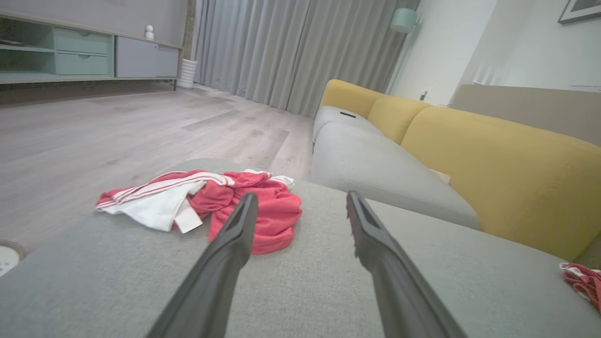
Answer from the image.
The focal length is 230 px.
Input: Please determine whether the yellow backrest at (493,169) is closer to the camera than pixel (303,203).
Output: No
Input: If you measured straight from pixel (163,48) to pixel (267,317) with a ruler, what would you get? Give it in centimeters. Round it. Leave out the unit.
Output: 290
Input: Which is further off, pixel (80,123) or pixel (134,20)?
Output: pixel (134,20)
Input: From where this photo was taken, how far away is pixel (313,96)? Give it in centimeters. Round it. Leave out the unit.
Output: 379
Input: dist the yellow backrest at (493,169) to pixel (313,96)? Give it in centimeters. Round it. Leave out the unit.
Output: 327
Input: Does pixel (267,317) lie farther from the camera than pixel (163,48)?
Output: No
Input: Along the viewing direction, how far away is pixel (309,246)? Give it in centimeters. Round it. Leave out the unit.
Output: 32
